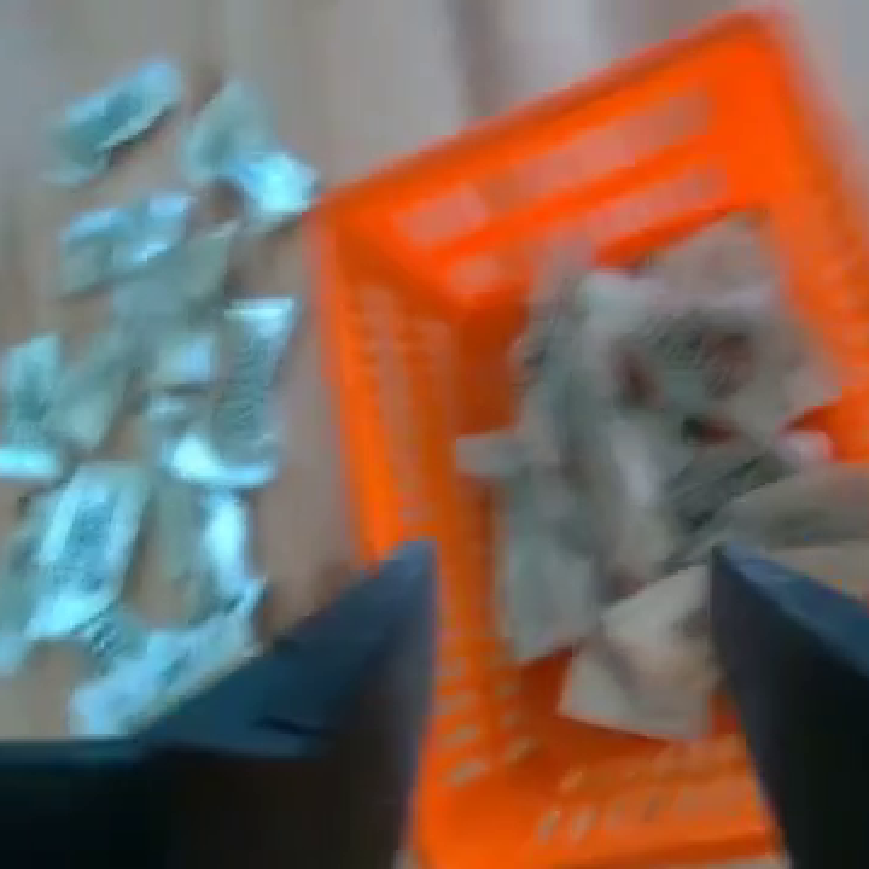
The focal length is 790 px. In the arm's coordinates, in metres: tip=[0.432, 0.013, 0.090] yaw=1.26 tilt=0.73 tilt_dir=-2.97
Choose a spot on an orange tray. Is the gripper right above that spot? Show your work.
Orange tray: pixel (679, 143)
Going straight down, the gripper lands at: (681, 603)
Error right in the image ≈ 0.010 m
Error up in the image ≈ 0.104 m
Image right, in the arm's axes = (cos(yaw), sin(yaw)) = (cos(1.26), sin(1.26)) = (0.306, 0.952)
Image up, in the arm's axes = (-sin(yaw), cos(yaw)) = (-0.952, 0.306)
Move = error right × image right + error up × image up = 0.010 × (0.306, 0.952) + 0.104 × (-0.952, 0.306) = (-0.096, 0.041) m
Target = tip + move = (0.432, 0.013) + (-0.096, 0.041) = (0.336, 0.054) m
Length of the move = √((-0.096)² + 0.041²) = 0.104 m
Lined up (within 0.02 m)? 0.104 ≥ 0.02, so no
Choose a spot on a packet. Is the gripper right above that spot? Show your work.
Packet: pixel (95, 520)
Going straight down, the gripper lands at: (681, 603)
Error right in the image ≈ -0.189 m
Error up in the image ≈ 0.030 m
Image right, in the arm's axes = (cos(yaw), sin(yaw)) = (cos(1.26), sin(1.26)) = (0.306, 0.952)
Image up, in the arm's axes = (-sin(yaw), cos(yaw)) = (-0.952, 0.306)
Move = error right × image right + error up × image up = -0.189 × (0.306, 0.952) + 0.030 × (-0.952, 0.306) = (-0.086, -0.171) m
Target = tip + move = (0.432, 0.013) + (-0.086, -0.171) = (0.346, -0.158) m
Length of the move = √((-0.086)² + (-0.171)²) = 0.191 m
Lined up (within 0.02 m)? 0.191 ≥ 0.02, so no
